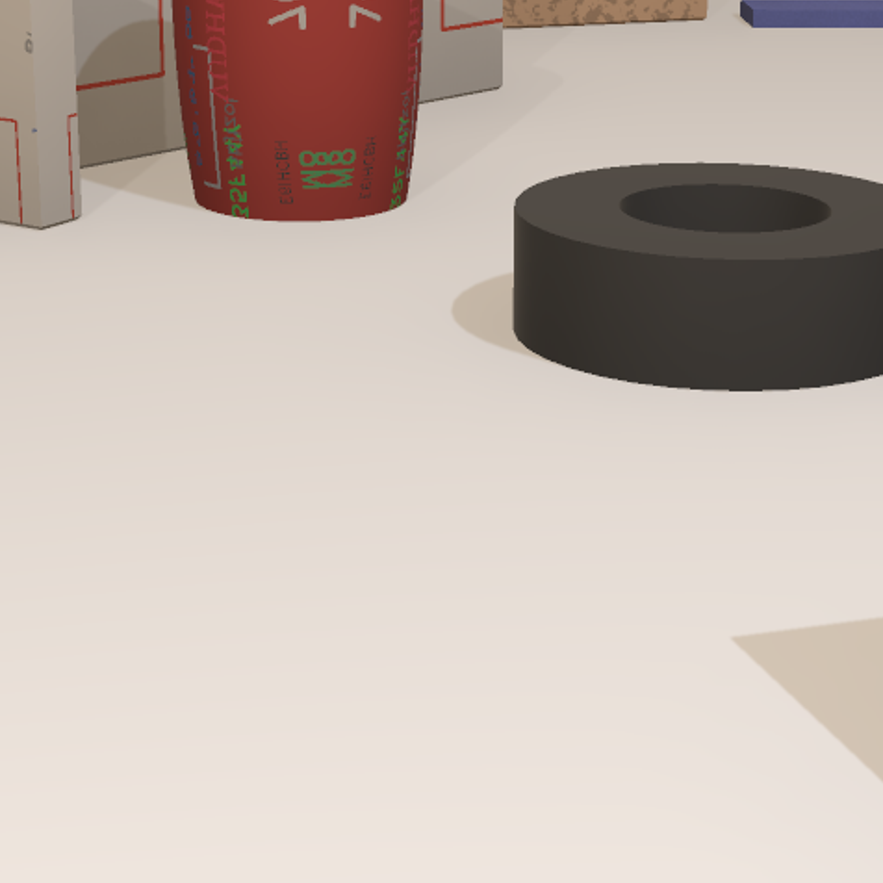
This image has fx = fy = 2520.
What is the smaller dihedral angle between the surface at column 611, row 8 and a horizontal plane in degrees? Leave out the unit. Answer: 90
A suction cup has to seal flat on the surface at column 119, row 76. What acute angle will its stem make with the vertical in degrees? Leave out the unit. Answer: 90
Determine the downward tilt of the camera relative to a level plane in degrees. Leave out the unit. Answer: 18
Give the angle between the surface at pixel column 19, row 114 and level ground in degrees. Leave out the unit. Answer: 90
